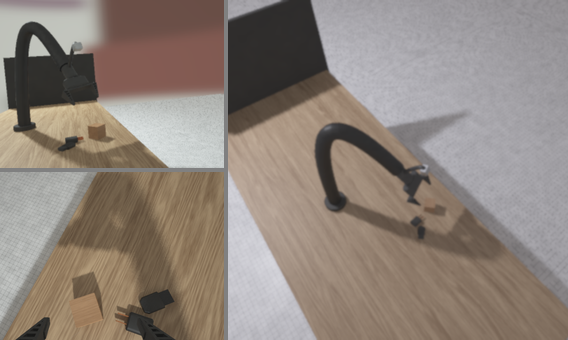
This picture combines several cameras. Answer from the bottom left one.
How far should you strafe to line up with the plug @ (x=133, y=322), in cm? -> 6.7cm right.
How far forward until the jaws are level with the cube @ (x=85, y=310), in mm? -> About 75mm.
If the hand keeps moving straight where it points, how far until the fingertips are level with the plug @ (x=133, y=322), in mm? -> About 76mm.
